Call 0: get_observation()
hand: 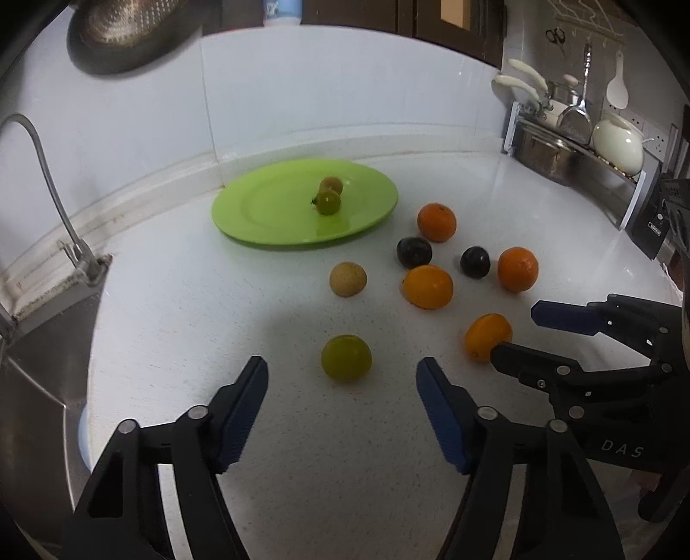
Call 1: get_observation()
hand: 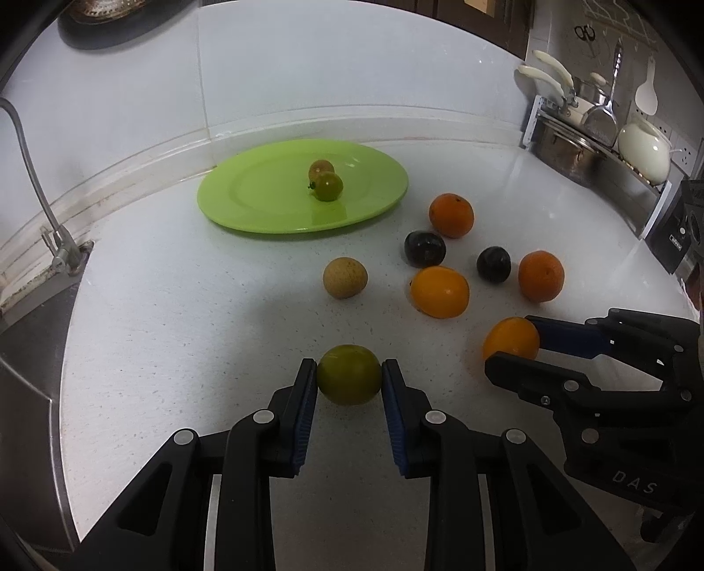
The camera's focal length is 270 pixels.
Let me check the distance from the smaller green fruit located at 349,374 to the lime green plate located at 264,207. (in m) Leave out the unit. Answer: 0.185
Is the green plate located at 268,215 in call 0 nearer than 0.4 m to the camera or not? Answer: Yes.
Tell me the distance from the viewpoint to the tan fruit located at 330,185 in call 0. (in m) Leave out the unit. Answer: 0.283
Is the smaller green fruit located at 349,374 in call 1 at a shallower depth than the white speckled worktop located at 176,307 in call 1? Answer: Yes.
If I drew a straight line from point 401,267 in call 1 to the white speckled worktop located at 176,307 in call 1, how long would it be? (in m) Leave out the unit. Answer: 0.165
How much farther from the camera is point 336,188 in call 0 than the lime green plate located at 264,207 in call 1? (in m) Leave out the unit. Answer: 0.056
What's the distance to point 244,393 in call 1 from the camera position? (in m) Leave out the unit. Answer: 0.129
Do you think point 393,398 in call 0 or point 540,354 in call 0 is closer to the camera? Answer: point 540,354 in call 0
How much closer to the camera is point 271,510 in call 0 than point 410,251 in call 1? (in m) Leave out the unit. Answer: 0.084
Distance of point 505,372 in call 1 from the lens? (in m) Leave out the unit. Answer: 0.109
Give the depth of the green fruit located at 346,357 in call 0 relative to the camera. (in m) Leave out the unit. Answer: 0.141
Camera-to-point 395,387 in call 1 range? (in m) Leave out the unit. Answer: 0.096
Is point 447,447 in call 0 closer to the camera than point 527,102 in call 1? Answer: Yes.
